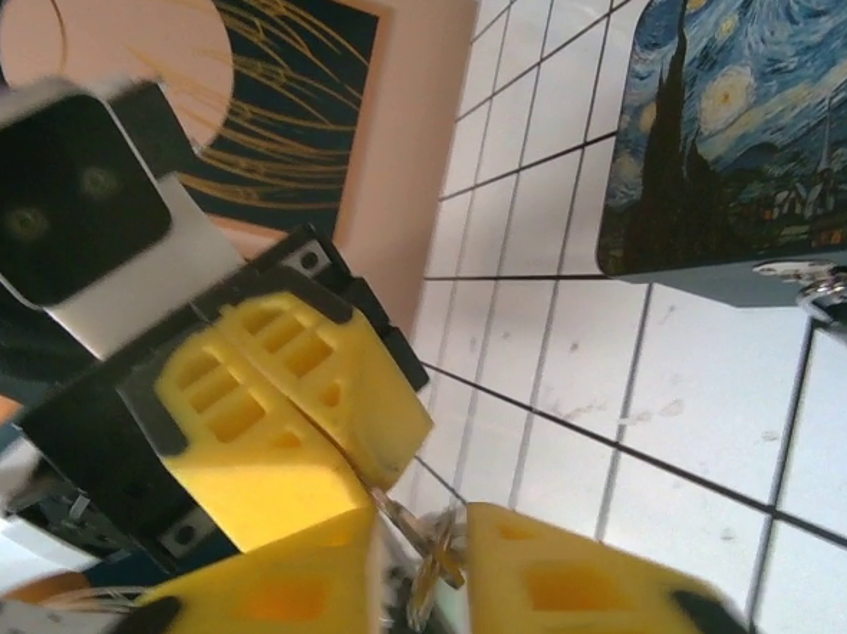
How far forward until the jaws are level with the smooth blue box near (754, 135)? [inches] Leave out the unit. 4.8
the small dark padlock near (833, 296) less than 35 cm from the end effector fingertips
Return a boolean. true
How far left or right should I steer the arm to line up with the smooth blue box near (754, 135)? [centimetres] 10.8 right
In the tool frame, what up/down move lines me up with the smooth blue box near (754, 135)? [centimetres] 4.7 up
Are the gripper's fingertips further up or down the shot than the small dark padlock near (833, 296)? down
